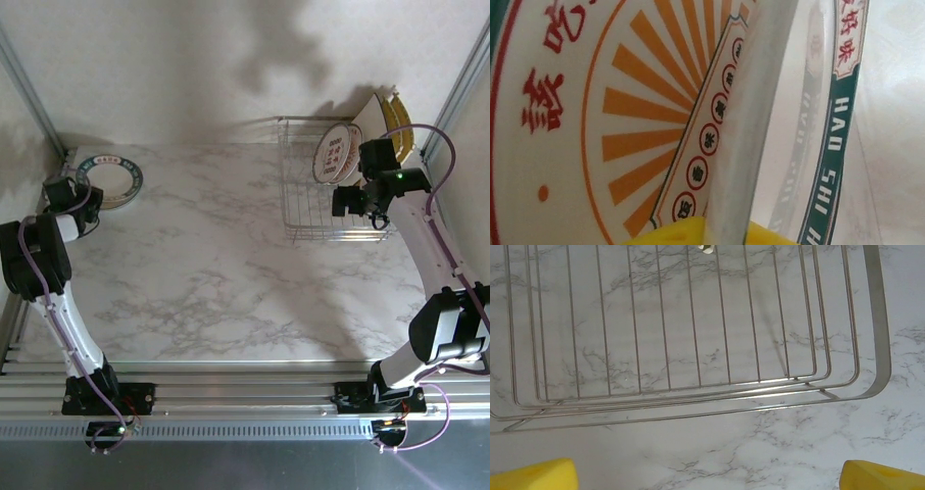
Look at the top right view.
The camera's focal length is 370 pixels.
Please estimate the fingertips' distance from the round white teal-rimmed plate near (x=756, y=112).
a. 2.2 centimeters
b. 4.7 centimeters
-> b.
